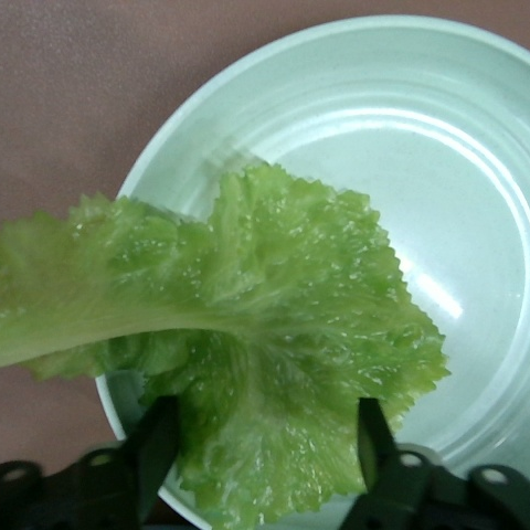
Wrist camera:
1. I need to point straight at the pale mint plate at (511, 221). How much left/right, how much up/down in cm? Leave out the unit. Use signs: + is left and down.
[-9.4, -8.1]
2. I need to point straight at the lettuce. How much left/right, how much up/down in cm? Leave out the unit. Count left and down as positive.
[-0.2, -4.5]
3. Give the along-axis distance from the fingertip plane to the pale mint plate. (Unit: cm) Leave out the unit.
0.7
